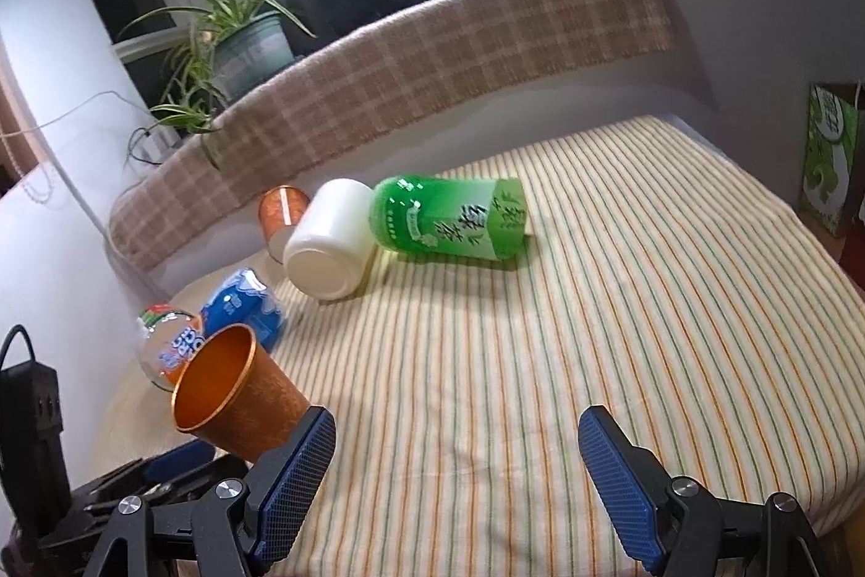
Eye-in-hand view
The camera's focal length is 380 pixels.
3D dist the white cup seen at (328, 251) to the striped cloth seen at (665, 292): 9.4 inches
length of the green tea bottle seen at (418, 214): 4.7 inches
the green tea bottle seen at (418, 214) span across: 2.2 inches
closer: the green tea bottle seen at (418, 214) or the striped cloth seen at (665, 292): The striped cloth
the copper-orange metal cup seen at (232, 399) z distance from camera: 6.2 inches
